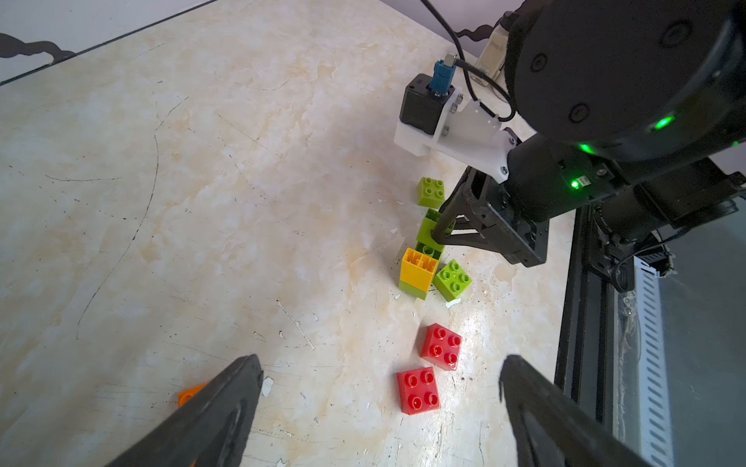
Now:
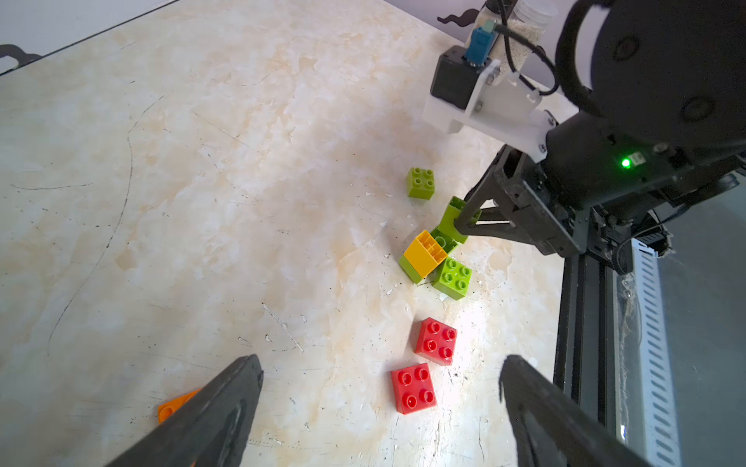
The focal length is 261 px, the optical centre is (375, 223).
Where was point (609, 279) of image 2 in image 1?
[610, 296]
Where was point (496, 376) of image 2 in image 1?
[497, 379]
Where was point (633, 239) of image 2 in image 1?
[635, 258]
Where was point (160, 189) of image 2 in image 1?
[184, 186]
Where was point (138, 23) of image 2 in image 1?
[166, 25]
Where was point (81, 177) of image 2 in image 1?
[111, 171]
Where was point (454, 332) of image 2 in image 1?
[458, 338]
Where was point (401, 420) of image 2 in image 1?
[405, 421]
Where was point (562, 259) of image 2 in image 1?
[565, 274]
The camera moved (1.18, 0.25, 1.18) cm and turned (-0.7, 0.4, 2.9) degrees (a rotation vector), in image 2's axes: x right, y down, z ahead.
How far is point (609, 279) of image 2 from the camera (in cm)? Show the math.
In image 1: (610, 296)
Lens distortion: small
Without the rotation = (610, 296) rotated by (0.7, -0.4, -2.9) degrees = (609, 280)
Shift in y = 280 − 279 = 1 px, too small to triangulate
Estimated depth ≈ 34.8 cm
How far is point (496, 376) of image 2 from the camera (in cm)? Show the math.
In image 1: (497, 379)
Lens distortion: small, but non-square pixels can throw off triangulation
Estimated depth ≈ 26.4 cm
